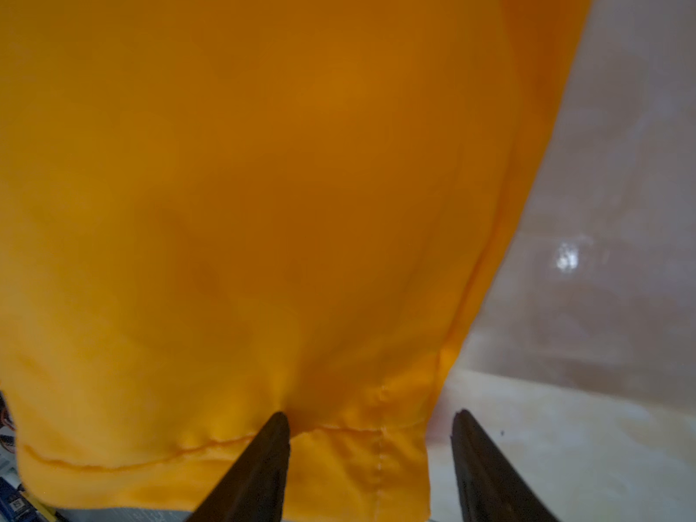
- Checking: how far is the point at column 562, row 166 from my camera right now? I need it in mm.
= 69
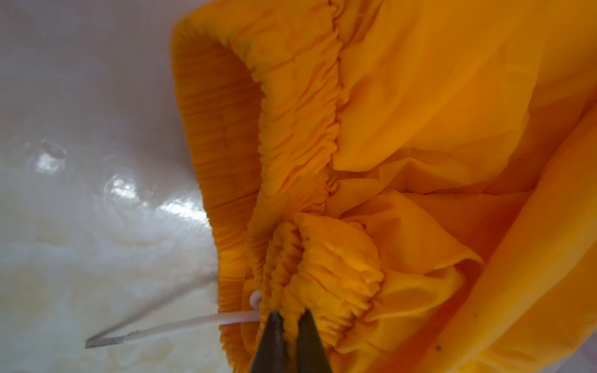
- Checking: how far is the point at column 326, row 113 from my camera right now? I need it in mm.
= 95
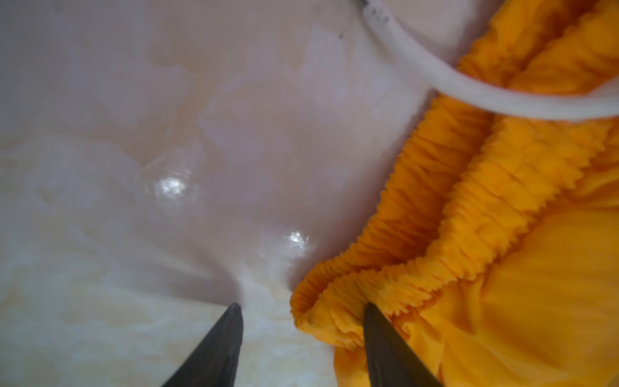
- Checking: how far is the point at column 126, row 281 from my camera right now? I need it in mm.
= 85
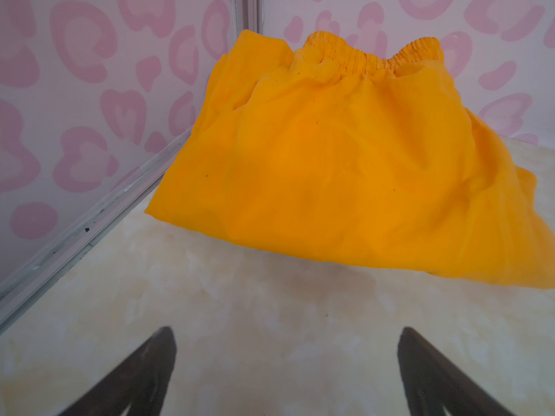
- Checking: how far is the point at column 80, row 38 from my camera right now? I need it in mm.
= 207
